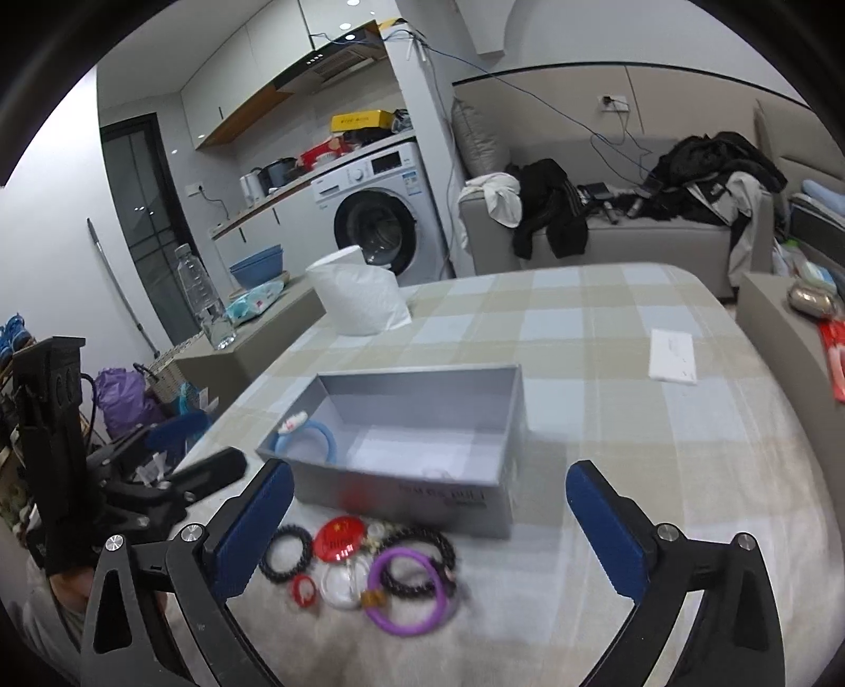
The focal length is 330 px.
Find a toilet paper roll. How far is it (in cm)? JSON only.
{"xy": [359, 296], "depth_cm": 46.6}
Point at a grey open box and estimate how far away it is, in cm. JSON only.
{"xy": [402, 494], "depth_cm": 17.1}
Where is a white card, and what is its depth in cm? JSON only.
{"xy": [672, 363], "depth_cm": 24.6}
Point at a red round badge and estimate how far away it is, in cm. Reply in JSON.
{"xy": [339, 537], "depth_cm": 19.5}
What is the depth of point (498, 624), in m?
0.13
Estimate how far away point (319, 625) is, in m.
0.15
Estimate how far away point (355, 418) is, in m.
0.30
